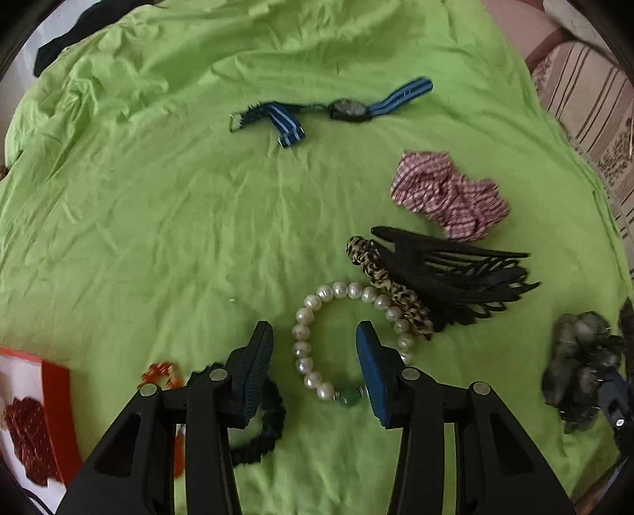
the green bead @ (349, 397) camera depth ... 4.4 inches.
the blue striped strap @ (332, 108) vs the red checked scrunchie @ (447, 195) closest ... The red checked scrunchie.
viewer distance to the green sheet @ (158, 199) ... 6.2 inches.
closer: the point at (182, 166) or the point at (347, 410) ... The point at (347, 410).
